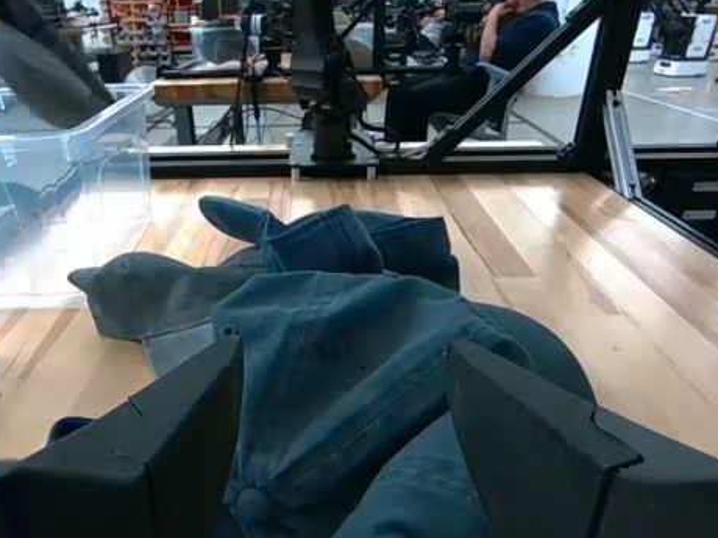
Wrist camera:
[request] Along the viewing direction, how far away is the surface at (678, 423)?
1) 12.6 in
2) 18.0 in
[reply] 1
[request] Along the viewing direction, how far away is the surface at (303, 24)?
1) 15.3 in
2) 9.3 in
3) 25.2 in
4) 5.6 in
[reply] 3
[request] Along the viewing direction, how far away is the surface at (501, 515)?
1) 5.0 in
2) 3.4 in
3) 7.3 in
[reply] 2
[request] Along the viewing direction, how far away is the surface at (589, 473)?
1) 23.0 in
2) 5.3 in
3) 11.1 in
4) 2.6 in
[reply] 4
